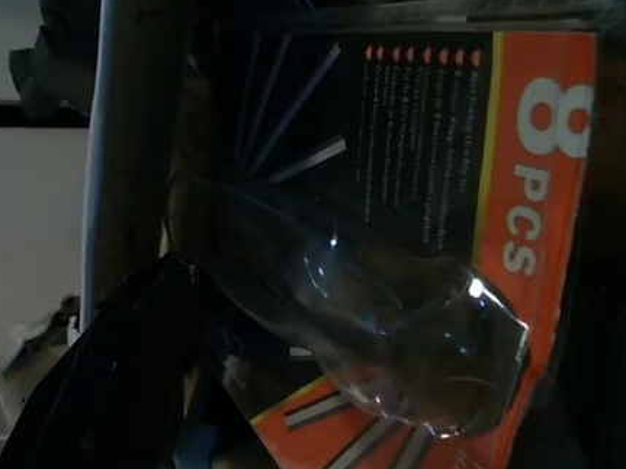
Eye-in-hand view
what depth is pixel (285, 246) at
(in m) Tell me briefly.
The z-distance from the camera to pixel (285, 246) is 0.112 metres.
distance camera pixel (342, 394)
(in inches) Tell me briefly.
Relative to the camera, pixel (342, 394) sits at a depth of 4.1 inches.
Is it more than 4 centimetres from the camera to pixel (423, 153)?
yes
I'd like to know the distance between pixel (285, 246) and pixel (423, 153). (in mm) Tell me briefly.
A string stretched from pixel (285, 246) to pixel (423, 153) would measure 36 millimetres.
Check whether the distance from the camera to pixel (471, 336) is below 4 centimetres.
no
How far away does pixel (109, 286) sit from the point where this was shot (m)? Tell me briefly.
Along the camera's viewing axis, pixel (109, 286) is 0.121 metres out.
